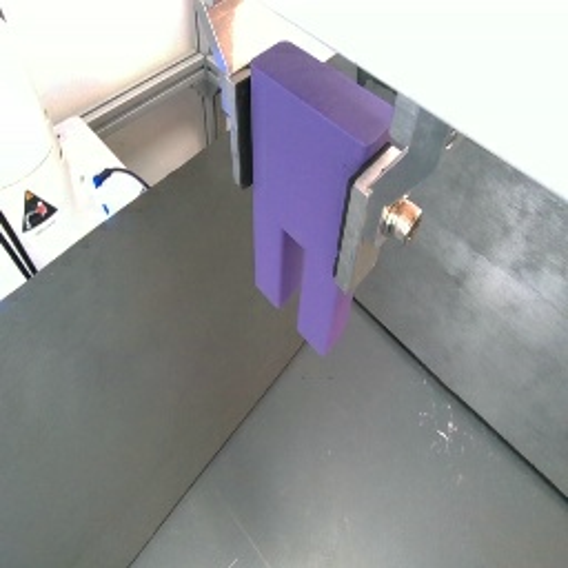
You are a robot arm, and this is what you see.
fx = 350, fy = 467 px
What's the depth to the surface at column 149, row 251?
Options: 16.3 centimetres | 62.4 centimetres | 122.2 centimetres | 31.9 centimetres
31.9 centimetres
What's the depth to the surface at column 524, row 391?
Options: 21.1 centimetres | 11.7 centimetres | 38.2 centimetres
38.2 centimetres
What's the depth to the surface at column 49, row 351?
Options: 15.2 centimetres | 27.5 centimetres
27.5 centimetres
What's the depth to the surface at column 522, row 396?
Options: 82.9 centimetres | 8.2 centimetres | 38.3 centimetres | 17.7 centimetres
38.3 centimetres
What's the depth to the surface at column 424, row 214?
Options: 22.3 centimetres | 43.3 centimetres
43.3 centimetres
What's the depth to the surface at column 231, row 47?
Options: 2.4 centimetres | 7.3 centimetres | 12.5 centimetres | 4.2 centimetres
12.5 centimetres
